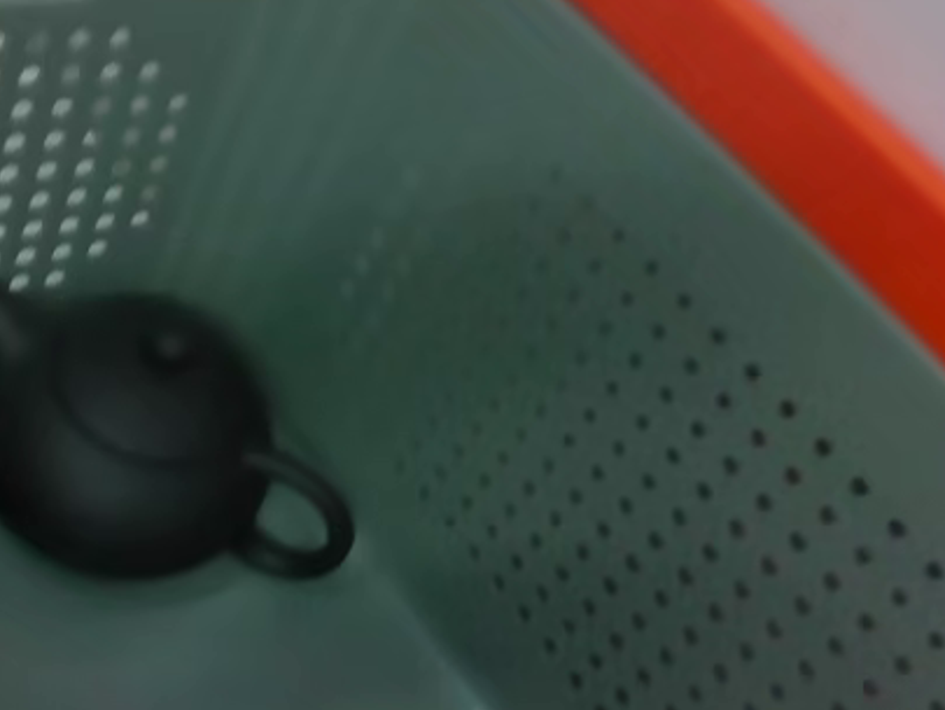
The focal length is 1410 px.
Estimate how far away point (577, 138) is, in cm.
30.2
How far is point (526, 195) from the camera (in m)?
0.318
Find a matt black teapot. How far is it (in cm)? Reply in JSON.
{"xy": [117, 426], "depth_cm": 34.3}
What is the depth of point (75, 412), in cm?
34.3
